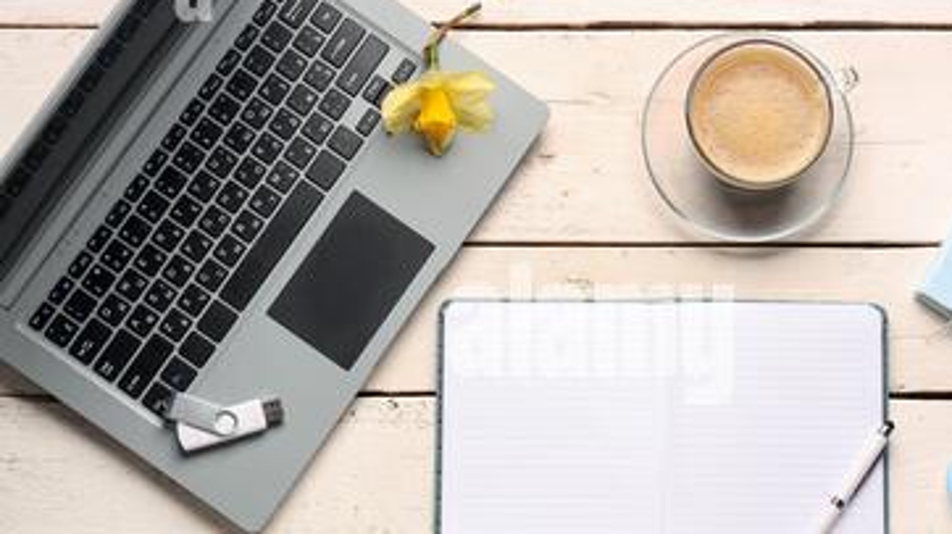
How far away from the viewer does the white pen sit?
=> 1.42 m.
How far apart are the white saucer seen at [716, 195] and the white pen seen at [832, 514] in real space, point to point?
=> 0.21 m.
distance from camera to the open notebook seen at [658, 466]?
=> 1.44 m.
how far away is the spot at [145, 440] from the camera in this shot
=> 1.42 m.
